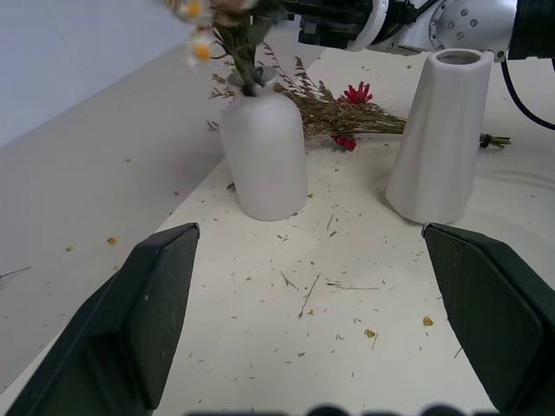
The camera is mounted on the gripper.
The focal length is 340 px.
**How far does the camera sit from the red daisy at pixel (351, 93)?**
393 mm

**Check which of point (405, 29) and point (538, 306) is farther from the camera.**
Point (405, 29)

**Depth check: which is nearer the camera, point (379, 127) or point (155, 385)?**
Point (155, 385)

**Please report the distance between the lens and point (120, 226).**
360 mm

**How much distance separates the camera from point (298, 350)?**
239 mm

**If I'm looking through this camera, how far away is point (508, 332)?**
68 mm

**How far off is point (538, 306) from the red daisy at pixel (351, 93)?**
368 mm

